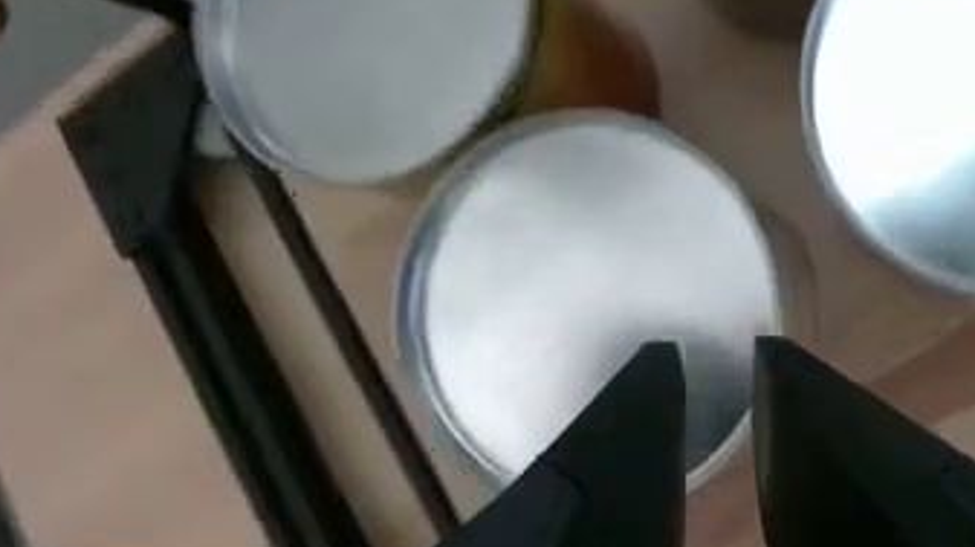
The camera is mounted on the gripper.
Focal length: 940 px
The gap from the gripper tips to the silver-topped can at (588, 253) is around 0.05 metres.
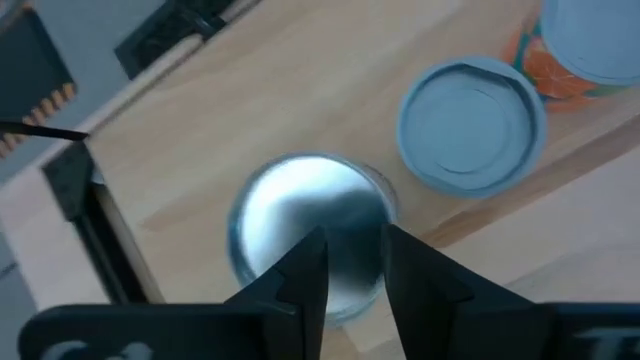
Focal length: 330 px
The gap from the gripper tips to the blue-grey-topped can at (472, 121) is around 0.09 metres.
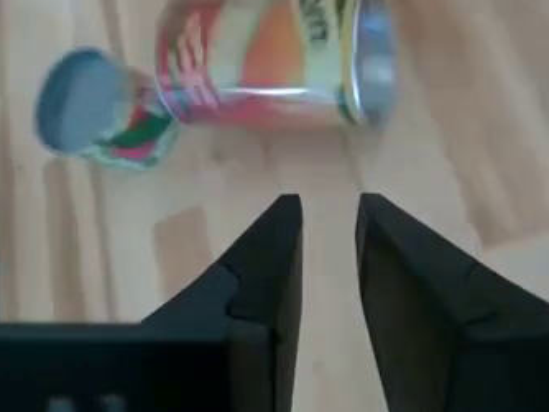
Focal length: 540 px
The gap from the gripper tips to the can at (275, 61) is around 0.13 metres.
